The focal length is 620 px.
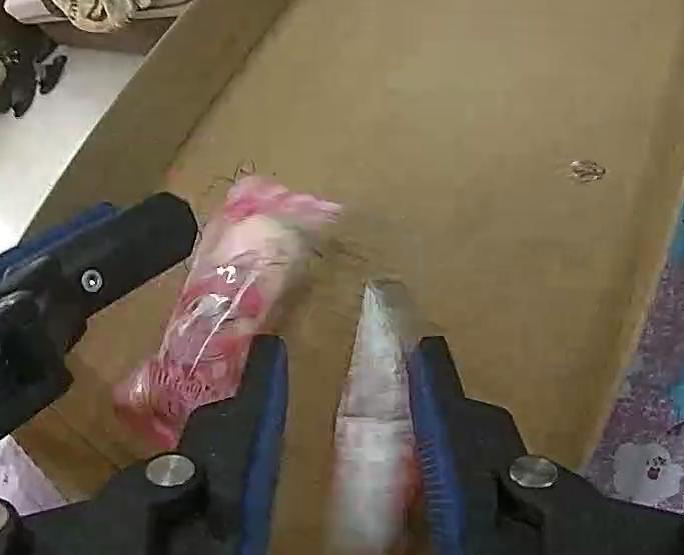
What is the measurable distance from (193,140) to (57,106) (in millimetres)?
2276

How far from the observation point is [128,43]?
6.389 feet

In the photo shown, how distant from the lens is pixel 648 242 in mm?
160

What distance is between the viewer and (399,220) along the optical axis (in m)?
0.197

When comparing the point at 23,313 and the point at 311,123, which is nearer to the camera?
the point at 23,313

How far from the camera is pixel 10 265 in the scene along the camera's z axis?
147mm

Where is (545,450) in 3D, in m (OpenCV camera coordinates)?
(0.052, 0.046, 0.149)

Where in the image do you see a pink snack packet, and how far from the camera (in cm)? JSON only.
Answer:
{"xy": [216, 309], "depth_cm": 17.6}

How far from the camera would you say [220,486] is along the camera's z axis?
84mm

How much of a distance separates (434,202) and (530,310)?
0.163ft

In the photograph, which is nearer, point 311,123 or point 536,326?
point 536,326

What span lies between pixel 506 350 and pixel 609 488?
48mm

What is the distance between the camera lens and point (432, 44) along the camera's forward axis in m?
0.227

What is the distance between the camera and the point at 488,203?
18.7cm

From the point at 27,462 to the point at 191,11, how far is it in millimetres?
203

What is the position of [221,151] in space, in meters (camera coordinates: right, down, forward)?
(-0.050, -0.051, 0.246)

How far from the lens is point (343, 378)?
0.179 m

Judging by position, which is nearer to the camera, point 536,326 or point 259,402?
point 259,402
